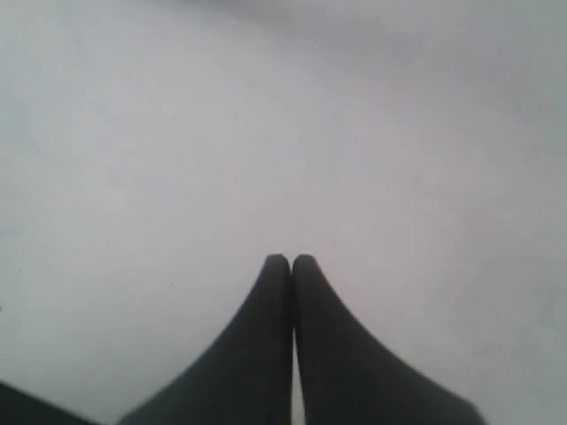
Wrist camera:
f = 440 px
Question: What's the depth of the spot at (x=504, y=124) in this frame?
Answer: approximately 10 inches

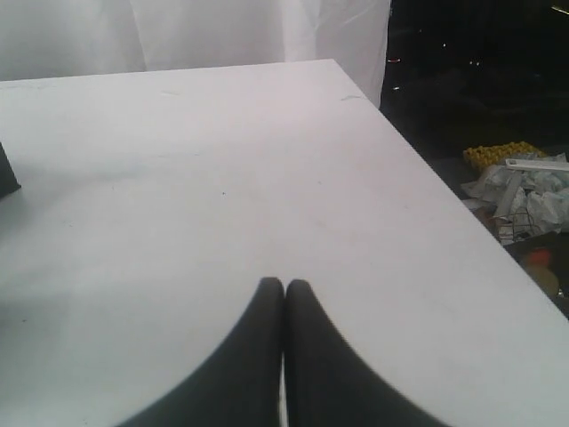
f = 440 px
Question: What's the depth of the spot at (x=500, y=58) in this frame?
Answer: approximately 96 inches

